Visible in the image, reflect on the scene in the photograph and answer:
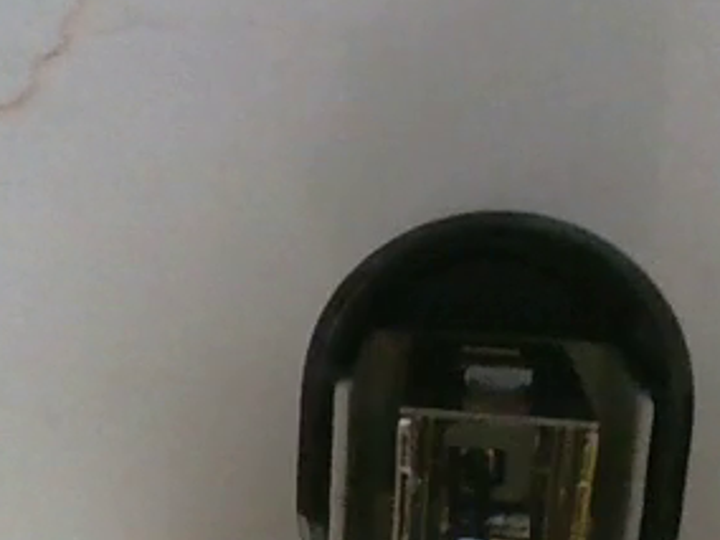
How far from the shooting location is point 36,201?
96 millimetres

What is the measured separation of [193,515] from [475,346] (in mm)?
41

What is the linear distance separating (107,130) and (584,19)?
0.143 feet

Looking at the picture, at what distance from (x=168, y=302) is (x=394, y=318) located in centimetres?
2.4

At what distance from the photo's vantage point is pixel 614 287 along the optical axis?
0.08m

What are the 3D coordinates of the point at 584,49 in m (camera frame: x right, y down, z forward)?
(0.019, -0.019, 0.087)

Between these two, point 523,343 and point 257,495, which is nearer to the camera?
point 523,343

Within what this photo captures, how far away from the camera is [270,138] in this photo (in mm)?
92

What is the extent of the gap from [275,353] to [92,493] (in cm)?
2.4

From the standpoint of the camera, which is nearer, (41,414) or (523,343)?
(523,343)

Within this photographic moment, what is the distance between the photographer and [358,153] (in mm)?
91

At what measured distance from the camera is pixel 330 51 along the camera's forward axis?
0.09 m

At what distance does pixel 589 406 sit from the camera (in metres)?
0.07

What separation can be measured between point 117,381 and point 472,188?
0.04m

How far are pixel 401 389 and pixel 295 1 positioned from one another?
0.127 feet

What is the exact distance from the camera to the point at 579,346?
7.3cm

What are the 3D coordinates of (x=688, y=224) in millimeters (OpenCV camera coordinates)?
(29, -4, 88)

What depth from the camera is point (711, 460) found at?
0.09 meters

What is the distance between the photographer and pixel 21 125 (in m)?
0.10

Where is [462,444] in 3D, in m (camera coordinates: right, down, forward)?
(0.007, 0.012, 0.066)
